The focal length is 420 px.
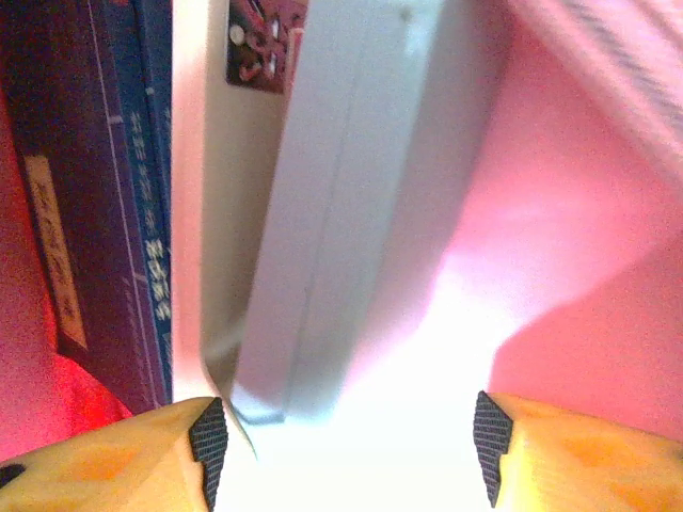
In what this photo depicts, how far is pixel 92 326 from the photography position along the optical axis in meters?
0.18

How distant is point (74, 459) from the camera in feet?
0.21

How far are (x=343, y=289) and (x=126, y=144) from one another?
87mm

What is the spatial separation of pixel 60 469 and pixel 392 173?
0.225 feet

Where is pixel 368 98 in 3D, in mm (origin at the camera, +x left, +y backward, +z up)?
(-4, -68, 26)

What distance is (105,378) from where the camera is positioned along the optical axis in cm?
18.5

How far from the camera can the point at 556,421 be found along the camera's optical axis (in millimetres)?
74

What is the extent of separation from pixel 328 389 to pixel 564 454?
4.5cm

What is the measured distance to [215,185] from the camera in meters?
0.10

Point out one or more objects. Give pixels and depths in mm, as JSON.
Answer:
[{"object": "dark blue book", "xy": [96, 192], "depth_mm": 145}, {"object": "flat grey case", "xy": [342, 192], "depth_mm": 74}]

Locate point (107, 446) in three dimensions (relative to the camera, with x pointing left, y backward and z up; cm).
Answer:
(4.0, -6.9, -3.2)

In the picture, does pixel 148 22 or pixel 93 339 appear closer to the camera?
pixel 148 22

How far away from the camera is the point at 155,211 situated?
129 millimetres

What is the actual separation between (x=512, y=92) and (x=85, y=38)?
4.87 inches

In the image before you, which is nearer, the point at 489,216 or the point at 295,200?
the point at 295,200

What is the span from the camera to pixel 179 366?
0.370 ft

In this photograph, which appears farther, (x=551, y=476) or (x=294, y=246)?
(x=294, y=246)

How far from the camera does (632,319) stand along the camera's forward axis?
0.289 ft
